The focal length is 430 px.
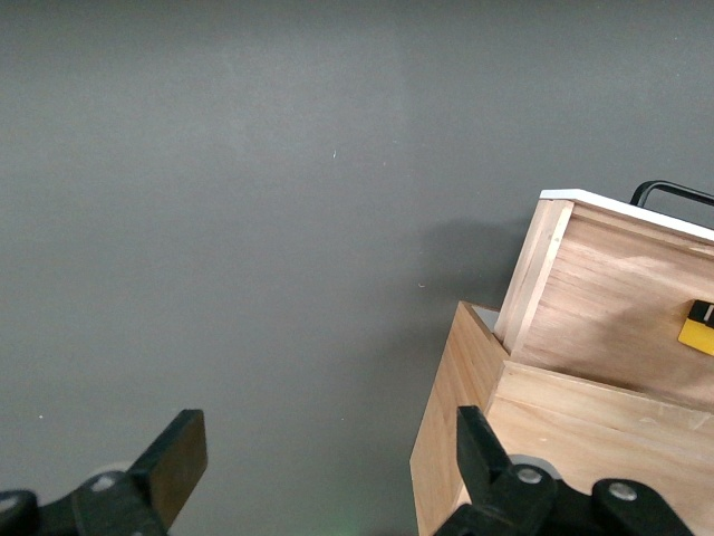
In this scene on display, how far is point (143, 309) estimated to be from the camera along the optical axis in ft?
1.968

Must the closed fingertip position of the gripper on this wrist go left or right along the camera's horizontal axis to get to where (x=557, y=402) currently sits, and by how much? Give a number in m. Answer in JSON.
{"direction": "right", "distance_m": 0.186}

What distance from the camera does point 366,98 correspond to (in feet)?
1.746

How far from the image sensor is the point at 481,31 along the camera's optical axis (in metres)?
0.512

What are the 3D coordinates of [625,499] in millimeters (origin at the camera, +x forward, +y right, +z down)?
(94, 58, 50)

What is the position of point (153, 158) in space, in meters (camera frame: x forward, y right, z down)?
(0.555, -0.267, -0.148)

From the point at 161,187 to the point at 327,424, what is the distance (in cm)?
40.1

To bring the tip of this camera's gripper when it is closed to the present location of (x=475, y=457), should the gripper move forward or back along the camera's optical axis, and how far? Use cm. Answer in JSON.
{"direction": "back", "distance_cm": 3.8}

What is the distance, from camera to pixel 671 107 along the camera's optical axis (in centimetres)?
52.4

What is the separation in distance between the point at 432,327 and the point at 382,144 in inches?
9.91

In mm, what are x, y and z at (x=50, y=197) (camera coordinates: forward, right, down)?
(569, -412, -101)

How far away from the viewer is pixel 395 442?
63.3cm

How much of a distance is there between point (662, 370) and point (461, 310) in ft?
0.741

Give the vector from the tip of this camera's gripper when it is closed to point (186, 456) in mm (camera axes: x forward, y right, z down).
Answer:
(-29, -44, -5)

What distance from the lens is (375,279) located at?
1.907 feet

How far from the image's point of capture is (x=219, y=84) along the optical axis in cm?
53.3

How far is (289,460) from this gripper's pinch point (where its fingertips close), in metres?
0.537

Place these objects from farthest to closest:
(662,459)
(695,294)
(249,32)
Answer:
1. (249,32)
2. (695,294)
3. (662,459)

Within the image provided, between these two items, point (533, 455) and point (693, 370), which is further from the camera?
point (693, 370)

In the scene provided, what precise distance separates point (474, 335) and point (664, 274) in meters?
0.201

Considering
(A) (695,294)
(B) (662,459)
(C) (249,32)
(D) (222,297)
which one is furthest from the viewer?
(D) (222,297)

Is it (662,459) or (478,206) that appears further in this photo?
(478,206)

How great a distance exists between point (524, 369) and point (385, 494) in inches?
15.22

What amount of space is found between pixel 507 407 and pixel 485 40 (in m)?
0.419

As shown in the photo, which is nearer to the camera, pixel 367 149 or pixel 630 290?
pixel 630 290

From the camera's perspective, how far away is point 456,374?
1.676ft

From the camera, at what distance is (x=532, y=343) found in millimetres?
462
